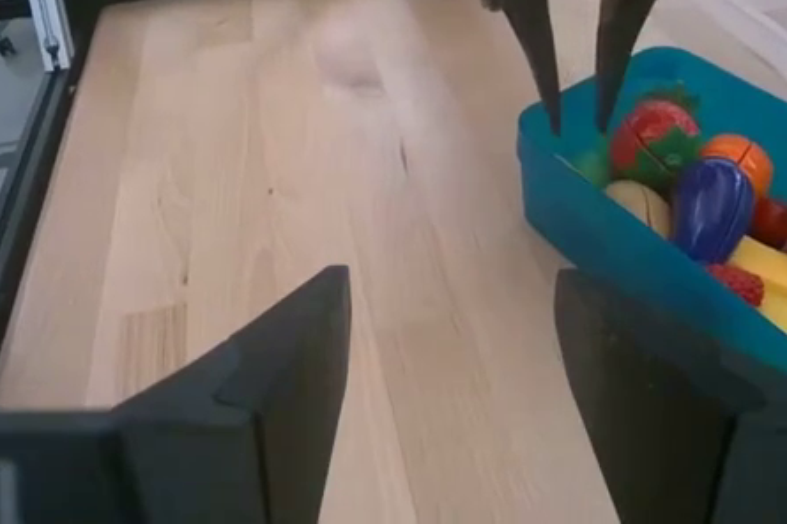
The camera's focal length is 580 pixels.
Operator: Please estimate how far the smooth teal plastic tupperware lies ahead of the gripper tips along its pointing axis. Give it in mm.
Robot: 167
Operator: gap between jaw tips and the red berry at [745, 284]? Give it in mm.
Robot: 191
Operator: Does the smooth teal plastic tupperware lie left or right of the jaws?
Robot: right
Operator: Would lining up on the dark blue-purple eggplant mean heading right? Reply YES or NO.
Robot: YES
